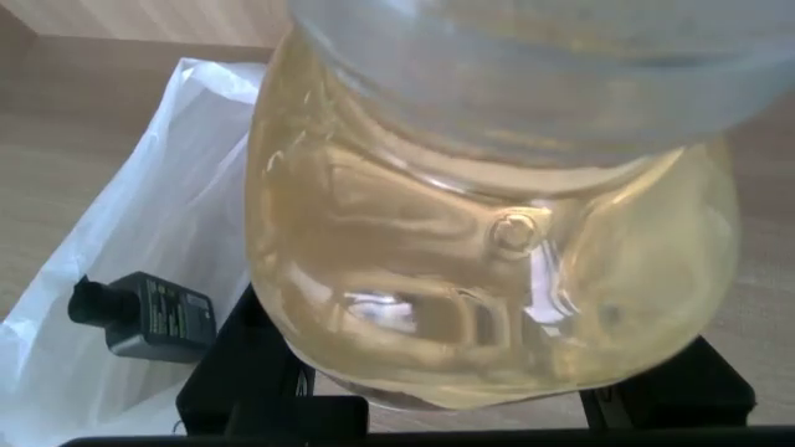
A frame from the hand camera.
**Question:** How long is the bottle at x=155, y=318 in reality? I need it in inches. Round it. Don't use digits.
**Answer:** five inches

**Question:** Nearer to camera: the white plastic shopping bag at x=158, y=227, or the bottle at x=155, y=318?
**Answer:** the bottle

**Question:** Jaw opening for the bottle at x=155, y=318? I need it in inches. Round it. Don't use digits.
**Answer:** three inches

